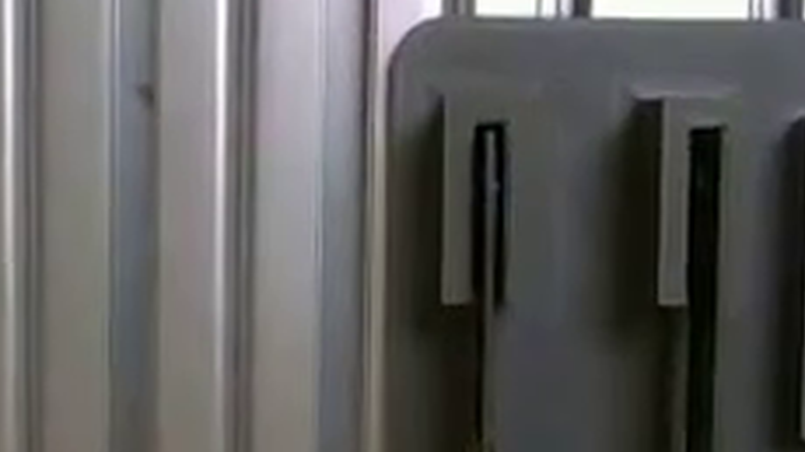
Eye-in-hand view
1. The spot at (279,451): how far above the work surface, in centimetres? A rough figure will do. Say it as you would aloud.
Zero centimetres.
